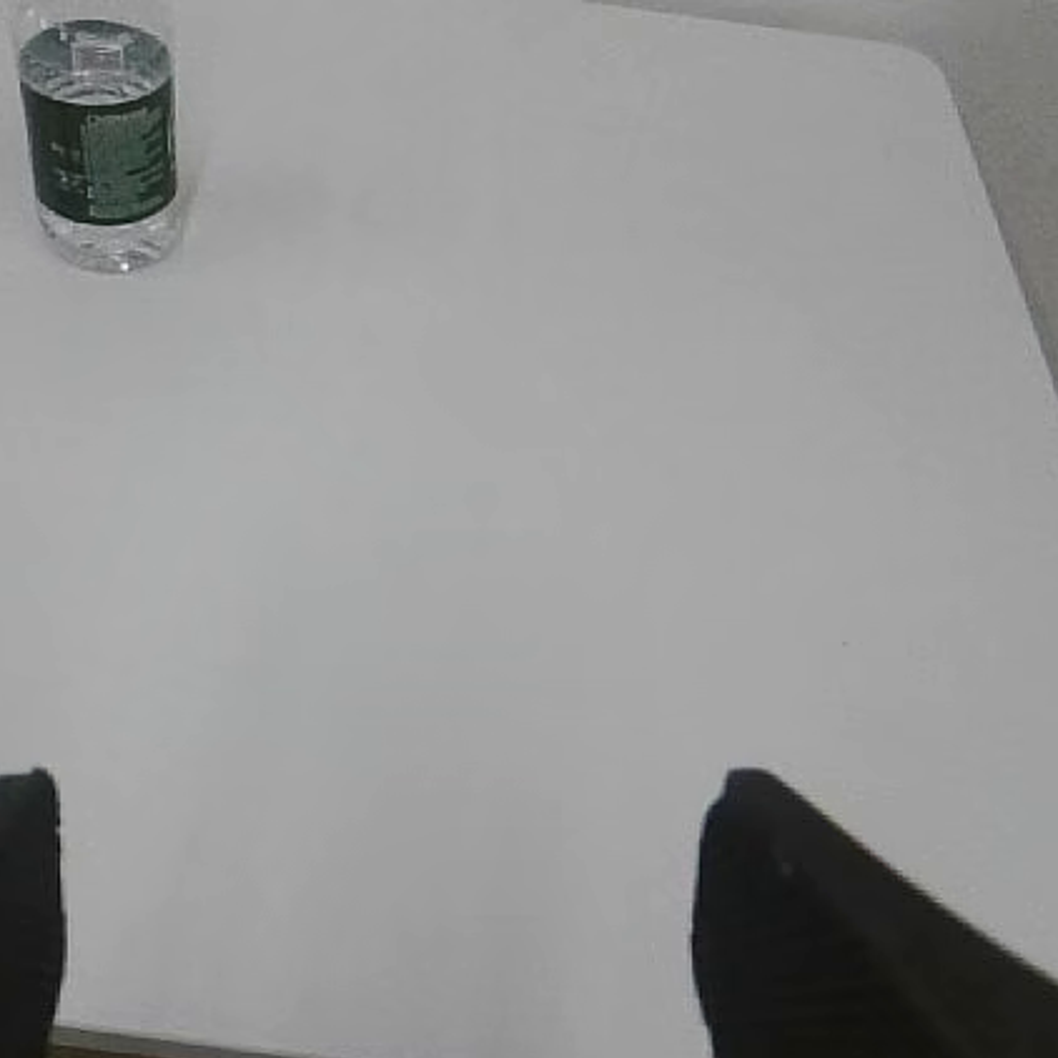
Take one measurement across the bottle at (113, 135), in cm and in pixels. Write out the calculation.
Physical size: about 5.5 cm
Edge pixels: (29, 138), (174, 133)
Size in pixels = sqrt((174 - 29)^2 + (138 - 133)^2) = 145 px
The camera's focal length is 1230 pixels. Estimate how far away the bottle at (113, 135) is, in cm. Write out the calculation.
Distance from the camera = focal length * physical size / size in pixels = 1230 * 5.5 / 145 = 46.7 cm
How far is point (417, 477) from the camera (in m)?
0.457
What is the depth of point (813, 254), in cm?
57.4
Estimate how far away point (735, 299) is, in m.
0.545
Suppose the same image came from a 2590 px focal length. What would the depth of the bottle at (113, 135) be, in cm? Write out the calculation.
Distance from the camera = focal length * physical size / size in pixels = 2590 * 5.5 / 145 = 98.2 cm
